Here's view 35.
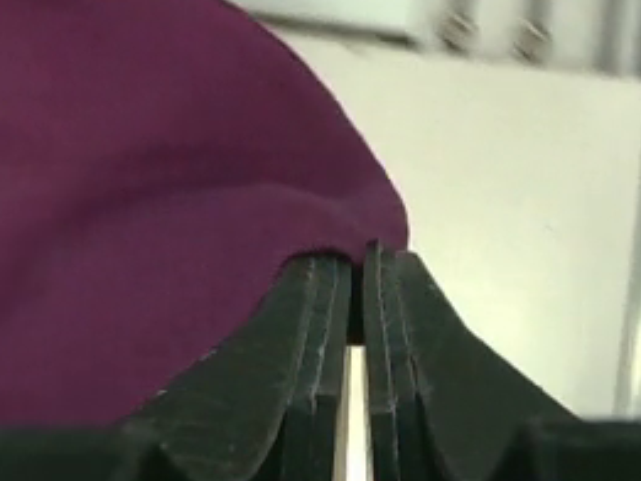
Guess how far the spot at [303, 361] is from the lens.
roughly 3.8 inches
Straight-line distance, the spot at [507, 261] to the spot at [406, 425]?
roughly 11.0 inches
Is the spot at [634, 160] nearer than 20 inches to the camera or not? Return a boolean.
true
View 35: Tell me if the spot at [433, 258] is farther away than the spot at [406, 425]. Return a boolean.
true
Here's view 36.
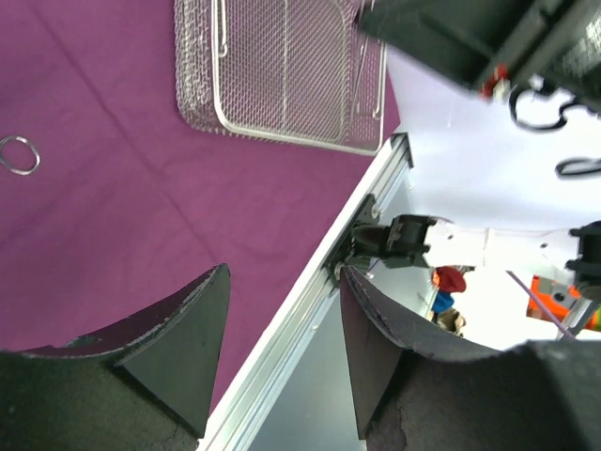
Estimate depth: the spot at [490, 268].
roughly 20.5 inches
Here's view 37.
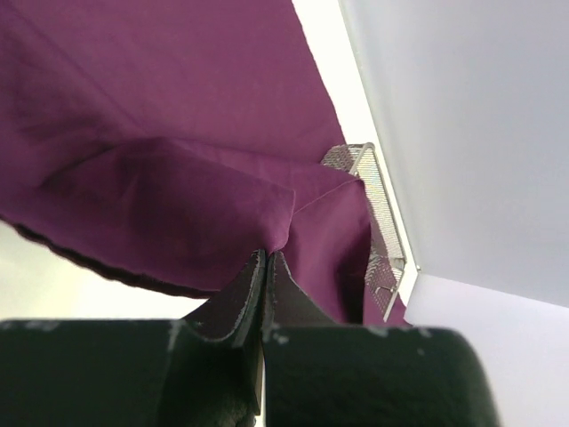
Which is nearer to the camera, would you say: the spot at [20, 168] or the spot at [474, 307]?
the spot at [20, 168]
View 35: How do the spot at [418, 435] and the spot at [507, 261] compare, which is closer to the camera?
the spot at [418, 435]
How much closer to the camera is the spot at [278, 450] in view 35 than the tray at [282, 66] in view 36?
16.1 inches
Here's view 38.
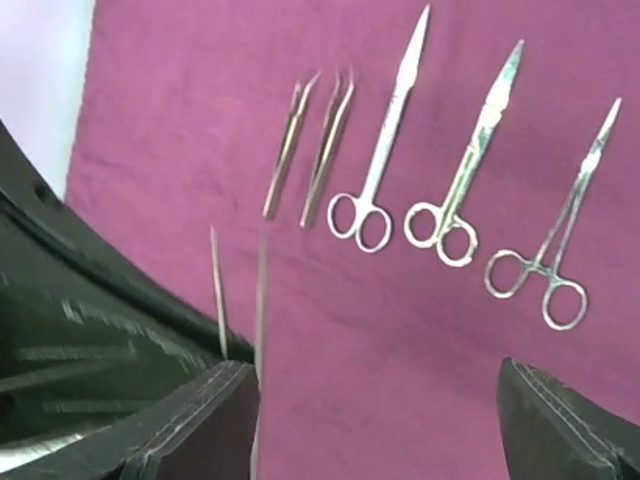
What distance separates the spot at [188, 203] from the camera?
roughly 21.4 inches
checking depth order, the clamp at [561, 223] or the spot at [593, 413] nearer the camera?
the spot at [593, 413]
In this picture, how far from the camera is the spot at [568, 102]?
roughly 13.0 inches
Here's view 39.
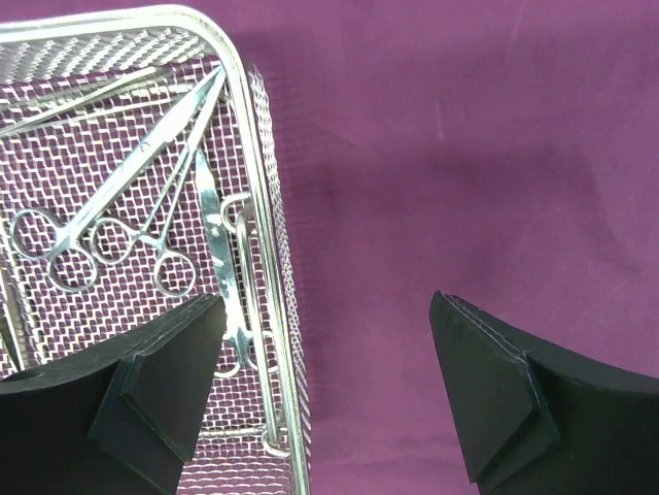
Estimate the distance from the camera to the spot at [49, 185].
roughly 8.3 inches
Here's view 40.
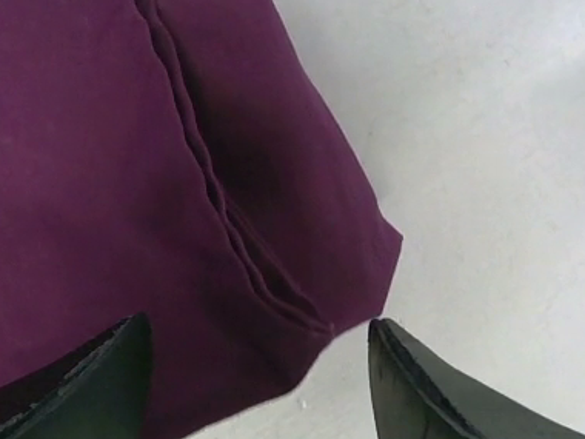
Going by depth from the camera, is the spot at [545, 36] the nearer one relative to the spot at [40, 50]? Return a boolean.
false
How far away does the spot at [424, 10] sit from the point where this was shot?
roughly 9.5 inches
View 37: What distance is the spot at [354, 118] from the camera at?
roughly 23.9 inches
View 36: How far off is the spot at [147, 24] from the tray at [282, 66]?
roughly 7.5 inches
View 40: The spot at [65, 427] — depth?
roughly 3.5 inches
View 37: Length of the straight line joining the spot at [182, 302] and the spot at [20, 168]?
roughly 7.5 inches
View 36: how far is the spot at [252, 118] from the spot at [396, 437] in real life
roughly 16.7 inches
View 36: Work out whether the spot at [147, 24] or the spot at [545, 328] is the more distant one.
the spot at [545, 328]
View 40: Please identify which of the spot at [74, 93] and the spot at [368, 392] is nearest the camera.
the spot at [74, 93]
